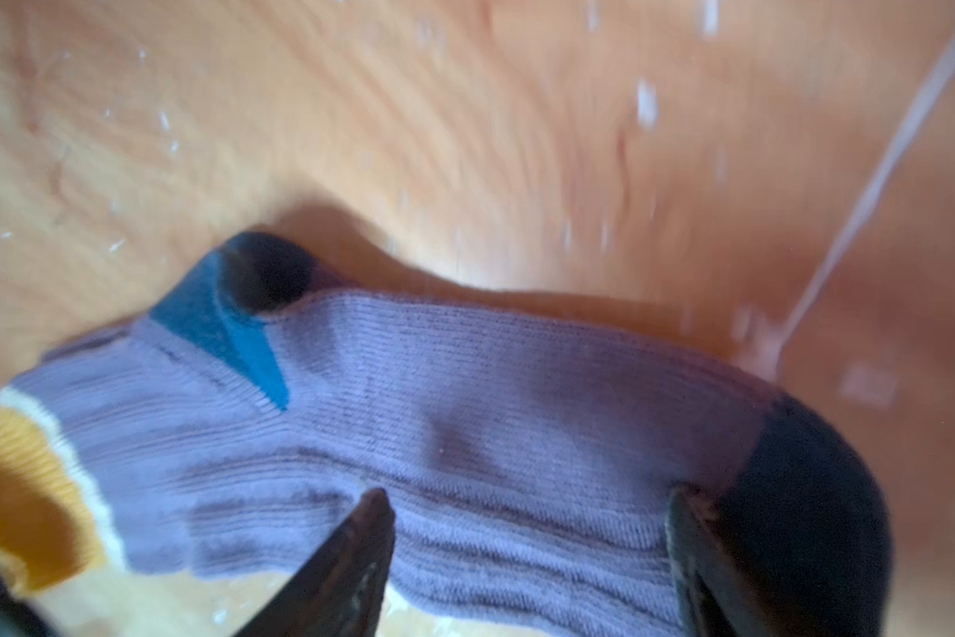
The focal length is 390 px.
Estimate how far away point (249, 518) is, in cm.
13.6
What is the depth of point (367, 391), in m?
0.110
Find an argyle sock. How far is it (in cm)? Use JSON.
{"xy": [225, 419], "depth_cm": 13.0}
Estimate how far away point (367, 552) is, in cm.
7.8
